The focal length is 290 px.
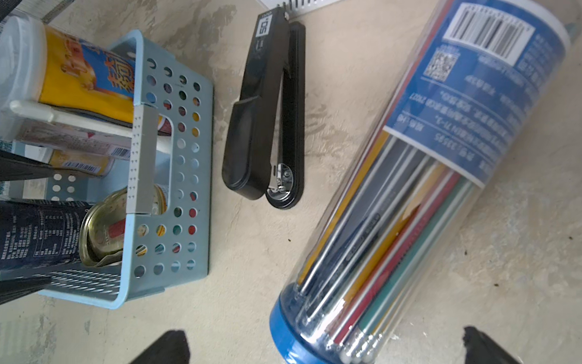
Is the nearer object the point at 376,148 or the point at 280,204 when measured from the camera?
the point at 376,148

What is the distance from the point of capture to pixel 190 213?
0.288m

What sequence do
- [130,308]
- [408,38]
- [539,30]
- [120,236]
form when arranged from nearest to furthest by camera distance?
1. [539,30]
2. [408,38]
3. [120,236]
4. [130,308]

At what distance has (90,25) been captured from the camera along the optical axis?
55.4cm

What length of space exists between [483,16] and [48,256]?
1.505 ft

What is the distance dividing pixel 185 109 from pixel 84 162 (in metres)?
0.204

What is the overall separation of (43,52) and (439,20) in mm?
247

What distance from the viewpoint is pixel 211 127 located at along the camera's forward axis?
0.319 m

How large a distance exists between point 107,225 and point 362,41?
30.9cm

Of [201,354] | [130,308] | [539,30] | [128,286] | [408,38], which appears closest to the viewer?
[539,30]

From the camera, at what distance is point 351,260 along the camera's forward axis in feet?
0.500

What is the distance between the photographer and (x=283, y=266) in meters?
0.248

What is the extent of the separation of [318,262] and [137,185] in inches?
5.96

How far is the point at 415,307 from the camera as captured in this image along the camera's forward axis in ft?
0.593

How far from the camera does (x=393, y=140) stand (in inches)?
5.79

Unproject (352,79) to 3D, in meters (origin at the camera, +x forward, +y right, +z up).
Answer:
(0.229, 0.051, 0.076)

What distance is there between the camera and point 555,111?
0.484ft

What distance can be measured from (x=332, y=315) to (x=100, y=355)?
389 mm

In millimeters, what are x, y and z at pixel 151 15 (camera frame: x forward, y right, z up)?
(430, -189, 215)

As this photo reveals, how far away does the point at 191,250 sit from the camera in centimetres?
28.3

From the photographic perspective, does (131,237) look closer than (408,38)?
No

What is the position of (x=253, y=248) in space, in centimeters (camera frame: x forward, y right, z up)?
(26.9, -3.2, -5.7)

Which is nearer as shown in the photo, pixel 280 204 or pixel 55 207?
pixel 280 204
